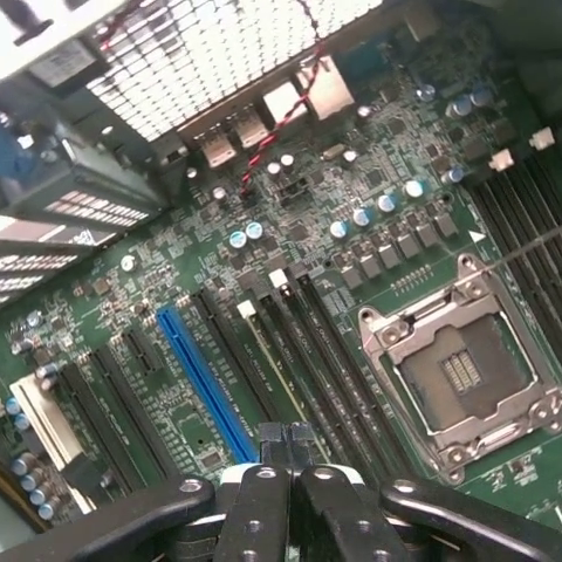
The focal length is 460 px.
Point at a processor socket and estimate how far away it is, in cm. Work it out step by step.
Location: (464, 375)
Opposite edges: (424, 299), (503, 446)
Size in pixels = sqrt((503 - 424)^2 + (446 - 299)^2) = 167 px
Actual size: about 8.4 cm
Distance from the camera = focal length * actual size / size in pixels = 460 * 8.4 / 167 = 23.1 cm
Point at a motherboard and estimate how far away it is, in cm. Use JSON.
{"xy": [409, 289], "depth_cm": 23.1}
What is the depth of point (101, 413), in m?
0.24
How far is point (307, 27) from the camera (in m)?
0.17
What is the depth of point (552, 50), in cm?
19.5
